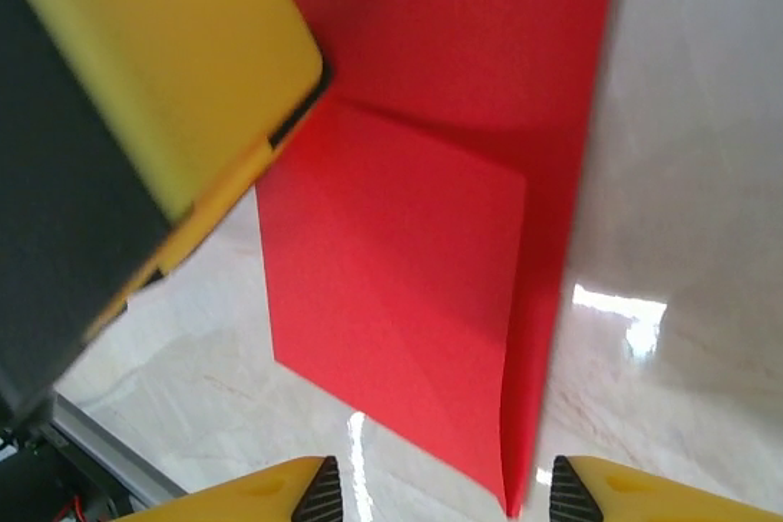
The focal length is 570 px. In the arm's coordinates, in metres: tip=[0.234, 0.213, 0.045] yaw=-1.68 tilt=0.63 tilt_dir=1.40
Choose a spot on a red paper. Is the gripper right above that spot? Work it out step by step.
Red paper: at (461, 32)
Going straight down, the gripper lands at: (549, 375)
Error right in the image ≈ -0.020 m
Error up in the image ≈ 0.067 m
Image right, in the arm's axes = (cos(yaw), sin(yaw)) = (cos(-1.68), sin(-1.68)) = (-0.109, -0.994)
Image up, in the arm's axes = (-sin(yaw), cos(yaw)) = (0.994, -0.109)
Move = error right * image right + error up * image up = -0.020 * (-0.109, -0.994) + 0.067 * (0.994, -0.109) = (0.069, 0.013) m
New position = tip + move = (0.234, 0.213) + (0.069, 0.013) = (0.303, 0.226) m
Length of the move = sqrt(0.069^2 + 0.013^2) = 0.070 m
Lined up (within 0.02 m)? 0.070 >= 0.02, so no
